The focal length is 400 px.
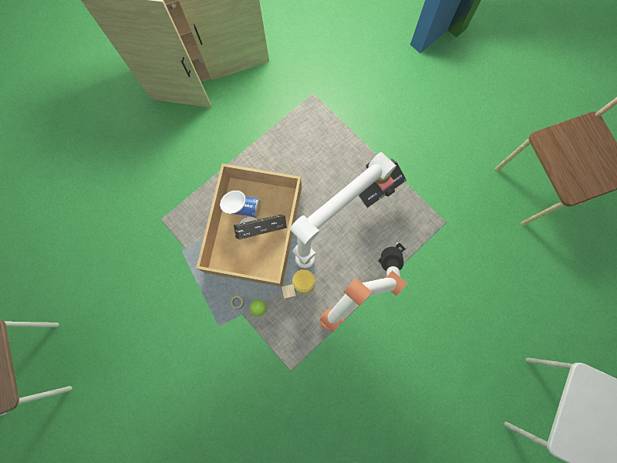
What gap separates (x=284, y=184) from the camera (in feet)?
5.210

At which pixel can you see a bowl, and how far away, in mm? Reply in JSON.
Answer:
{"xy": [233, 202], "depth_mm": 1514}

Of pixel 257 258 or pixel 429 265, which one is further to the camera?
pixel 429 265

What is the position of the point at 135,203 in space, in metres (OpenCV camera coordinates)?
(-1.107, -0.180, 2.586)

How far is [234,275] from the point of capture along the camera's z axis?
4.694 feet

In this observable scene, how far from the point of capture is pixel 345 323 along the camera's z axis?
239.6 centimetres

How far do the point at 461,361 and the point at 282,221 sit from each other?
150.0 cm

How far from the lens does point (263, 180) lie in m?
1.589

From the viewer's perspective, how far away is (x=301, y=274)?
54.96 inches

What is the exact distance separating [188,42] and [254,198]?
1618 mm

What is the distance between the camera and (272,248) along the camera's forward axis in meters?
1.553

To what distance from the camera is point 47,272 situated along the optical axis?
2.491 metres

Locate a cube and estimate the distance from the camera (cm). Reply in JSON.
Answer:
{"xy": [288, 292], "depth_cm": 147.4}

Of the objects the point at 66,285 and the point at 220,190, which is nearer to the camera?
the point at 220,190

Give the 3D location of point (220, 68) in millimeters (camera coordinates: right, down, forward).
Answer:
(-589, -1088, 2699)

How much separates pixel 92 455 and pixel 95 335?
2.135ft

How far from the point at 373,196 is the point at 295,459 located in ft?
5.253

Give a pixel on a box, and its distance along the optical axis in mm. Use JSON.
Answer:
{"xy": [260, 226], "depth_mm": 1484}

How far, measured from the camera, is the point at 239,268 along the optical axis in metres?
1.537

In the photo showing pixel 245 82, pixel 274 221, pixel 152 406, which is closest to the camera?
pixel 274 221
